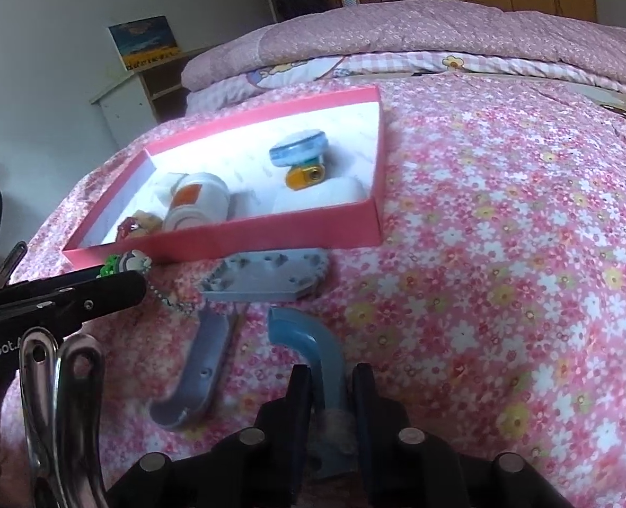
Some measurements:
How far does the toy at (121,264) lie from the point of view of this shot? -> about 162 mm
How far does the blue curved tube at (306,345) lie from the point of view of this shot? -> about 129 mm
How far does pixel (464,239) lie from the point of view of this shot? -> about 164 mm
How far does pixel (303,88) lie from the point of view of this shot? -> about 502 mm
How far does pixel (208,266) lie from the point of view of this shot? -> about 204 mm
